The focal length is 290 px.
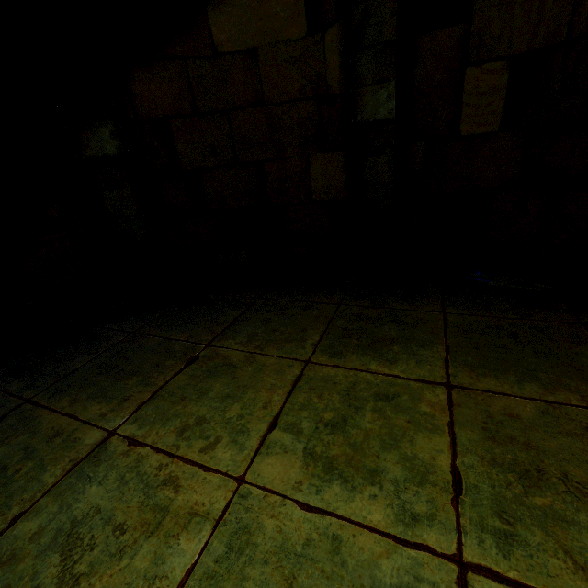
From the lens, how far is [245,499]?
1.62 metres

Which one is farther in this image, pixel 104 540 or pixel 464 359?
pixel 464 359

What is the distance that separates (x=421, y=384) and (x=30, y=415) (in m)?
3.16

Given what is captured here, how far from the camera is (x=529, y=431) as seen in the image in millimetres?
1782

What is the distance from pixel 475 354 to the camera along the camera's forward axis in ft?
8.08

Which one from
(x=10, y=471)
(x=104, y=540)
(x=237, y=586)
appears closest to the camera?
(x=237, y=586)

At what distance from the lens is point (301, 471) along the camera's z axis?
172 centimetres

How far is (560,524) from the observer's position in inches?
53.2

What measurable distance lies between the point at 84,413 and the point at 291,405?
1682 mm

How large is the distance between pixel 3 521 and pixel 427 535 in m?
2.30

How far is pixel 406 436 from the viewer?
1.85m

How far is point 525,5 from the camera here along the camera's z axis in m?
2.65

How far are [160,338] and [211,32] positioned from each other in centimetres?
366

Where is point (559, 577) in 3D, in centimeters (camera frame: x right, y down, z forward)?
(108, 115, 119)

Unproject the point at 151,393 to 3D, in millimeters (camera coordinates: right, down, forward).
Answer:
(-1212, 846, 2494)

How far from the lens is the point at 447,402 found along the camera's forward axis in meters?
2.04

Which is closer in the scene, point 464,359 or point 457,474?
point 457,474

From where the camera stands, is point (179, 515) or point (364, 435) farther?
point (364, 435)

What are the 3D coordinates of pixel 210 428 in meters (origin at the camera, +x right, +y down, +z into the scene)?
(-0.59, 0.95, 2.09)

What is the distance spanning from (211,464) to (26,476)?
1.24 meters

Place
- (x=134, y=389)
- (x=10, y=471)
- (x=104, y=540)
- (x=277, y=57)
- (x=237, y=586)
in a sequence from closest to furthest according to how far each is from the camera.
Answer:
(x=237, y=586), (x=104, y=540), (x=10, y=471), (x=134, y=389), (x=277, y=57)

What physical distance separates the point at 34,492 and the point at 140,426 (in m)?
0.63

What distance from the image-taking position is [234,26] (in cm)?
349
